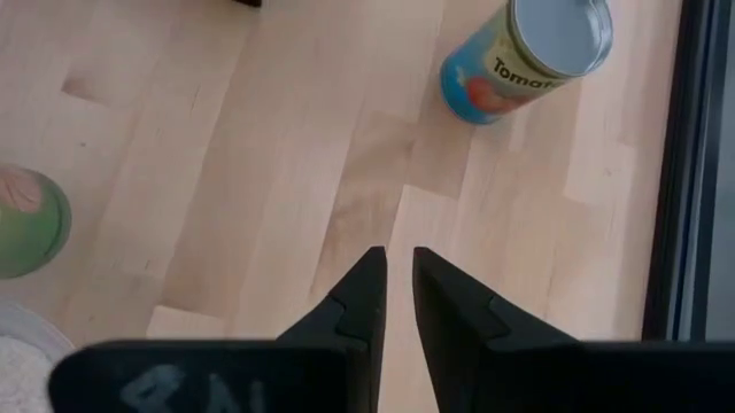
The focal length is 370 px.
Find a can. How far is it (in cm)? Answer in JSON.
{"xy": [35, 204], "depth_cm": 19.8}
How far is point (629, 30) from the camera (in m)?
0.35
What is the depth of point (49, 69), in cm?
23.4
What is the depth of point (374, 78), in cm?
28.6
